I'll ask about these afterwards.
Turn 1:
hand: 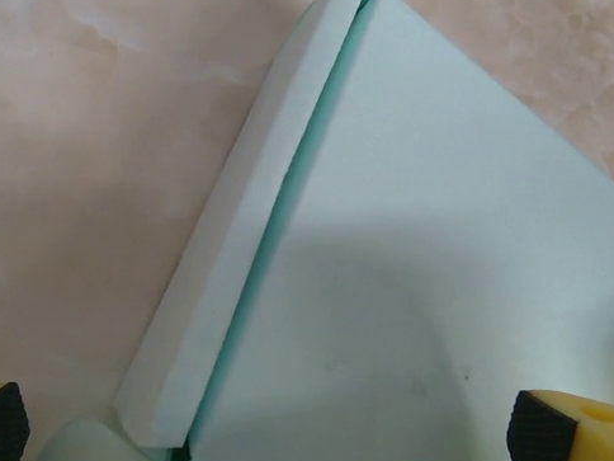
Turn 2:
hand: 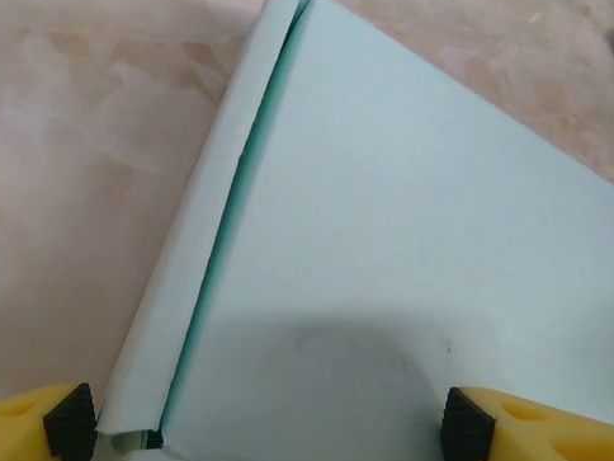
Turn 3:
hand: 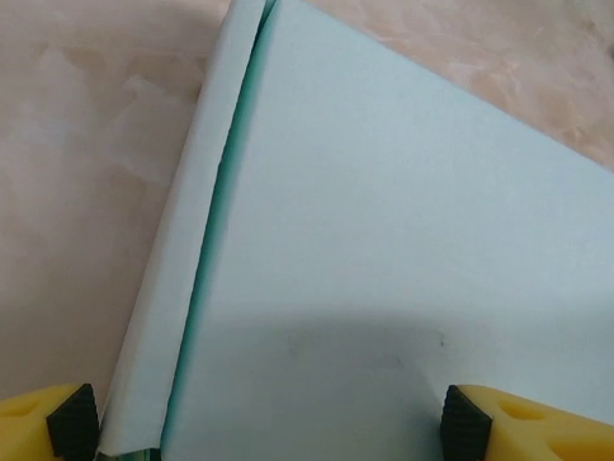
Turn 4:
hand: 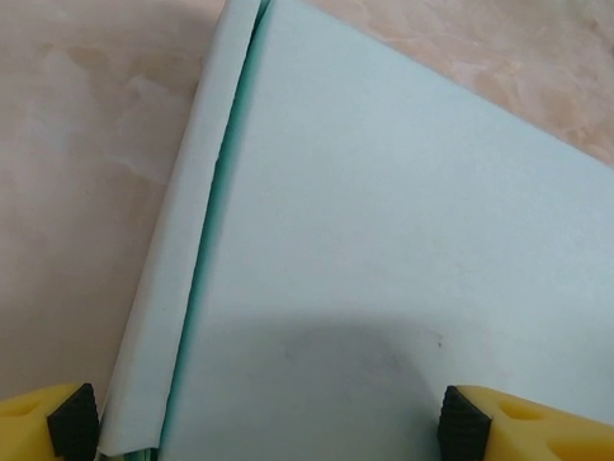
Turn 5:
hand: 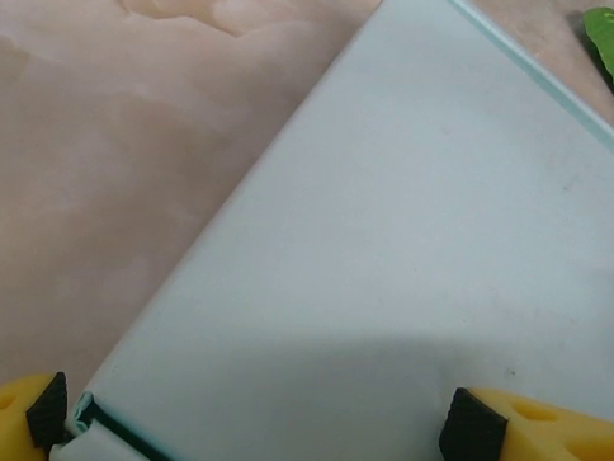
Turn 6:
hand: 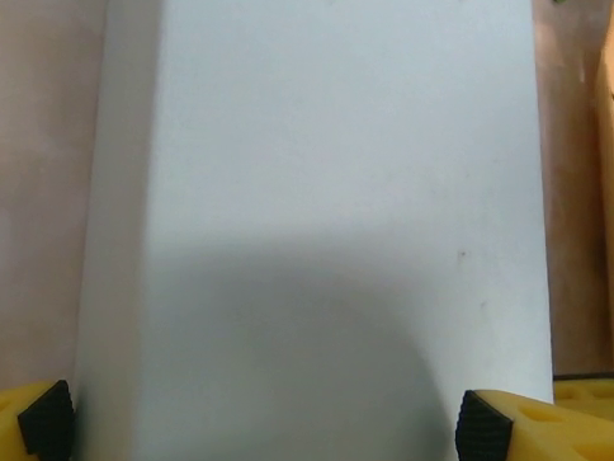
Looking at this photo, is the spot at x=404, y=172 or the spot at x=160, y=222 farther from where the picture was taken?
the spot at x=404, y=172

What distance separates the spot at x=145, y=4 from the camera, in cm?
8.5 cm

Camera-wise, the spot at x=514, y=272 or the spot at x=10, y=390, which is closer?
the spot at x=10, y=390

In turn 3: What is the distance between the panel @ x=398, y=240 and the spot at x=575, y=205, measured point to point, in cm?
6.0 cm

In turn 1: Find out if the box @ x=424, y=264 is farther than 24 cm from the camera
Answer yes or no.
no

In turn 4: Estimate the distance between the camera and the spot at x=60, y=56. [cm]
12.4 cm

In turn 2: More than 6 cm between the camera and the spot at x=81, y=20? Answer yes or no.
yes

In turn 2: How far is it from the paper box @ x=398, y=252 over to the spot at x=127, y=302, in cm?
6.2 cm

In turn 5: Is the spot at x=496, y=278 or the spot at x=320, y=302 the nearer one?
the spot at x=320, y=302

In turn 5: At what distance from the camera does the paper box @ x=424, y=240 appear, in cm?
11.6 cm

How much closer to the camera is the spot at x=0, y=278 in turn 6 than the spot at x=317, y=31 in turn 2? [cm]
2.2 cm

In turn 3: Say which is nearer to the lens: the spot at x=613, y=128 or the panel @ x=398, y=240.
the panel @ x=398, y=240

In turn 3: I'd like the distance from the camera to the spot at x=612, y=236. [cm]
13.9 cm

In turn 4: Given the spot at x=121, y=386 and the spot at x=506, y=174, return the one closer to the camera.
the spot at x=121, y=386

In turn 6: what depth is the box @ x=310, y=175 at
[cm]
8.7 cm

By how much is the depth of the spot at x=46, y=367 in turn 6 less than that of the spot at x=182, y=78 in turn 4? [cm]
4.8 cm

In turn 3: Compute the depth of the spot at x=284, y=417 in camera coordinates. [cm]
8.1 cm

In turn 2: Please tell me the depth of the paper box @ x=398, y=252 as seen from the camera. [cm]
10.3 cm

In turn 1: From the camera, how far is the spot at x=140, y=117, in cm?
11.9 cm

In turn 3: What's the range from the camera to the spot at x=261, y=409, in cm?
8.0 cm

